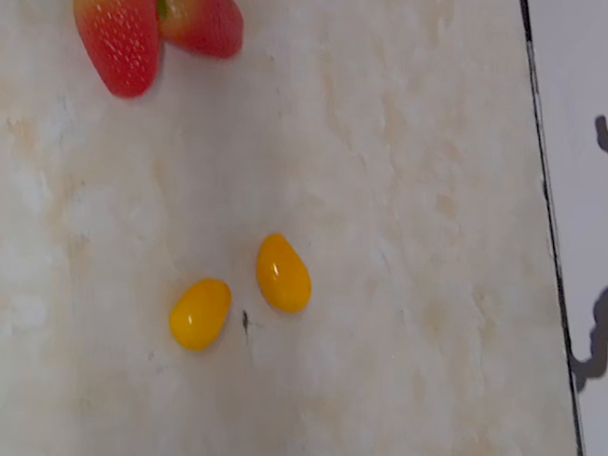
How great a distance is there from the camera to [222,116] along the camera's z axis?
13.37 inches

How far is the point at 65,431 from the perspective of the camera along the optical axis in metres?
0.258

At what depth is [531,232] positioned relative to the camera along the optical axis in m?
0.530

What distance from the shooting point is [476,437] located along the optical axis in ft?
1.488

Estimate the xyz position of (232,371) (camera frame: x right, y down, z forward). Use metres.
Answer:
(-0.039, 0.068, 0.324)

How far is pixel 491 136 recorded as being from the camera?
511 millimetres

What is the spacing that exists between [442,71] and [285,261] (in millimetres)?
215

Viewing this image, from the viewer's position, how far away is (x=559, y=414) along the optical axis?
0.525m

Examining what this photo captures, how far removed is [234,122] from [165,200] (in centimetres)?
6.3

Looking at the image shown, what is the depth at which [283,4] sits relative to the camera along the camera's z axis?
0.381 metres

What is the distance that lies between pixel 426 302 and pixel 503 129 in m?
0.157

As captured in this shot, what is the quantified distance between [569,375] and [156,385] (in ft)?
1.242

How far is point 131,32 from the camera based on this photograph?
270 mm

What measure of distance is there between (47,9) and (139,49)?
5.0cm

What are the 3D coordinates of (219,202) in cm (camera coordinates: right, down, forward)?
(-4.7, -1.3, 33.1)

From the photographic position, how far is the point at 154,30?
0.280m

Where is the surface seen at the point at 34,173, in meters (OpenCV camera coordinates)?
(-0.121, -0.023, 0.261)
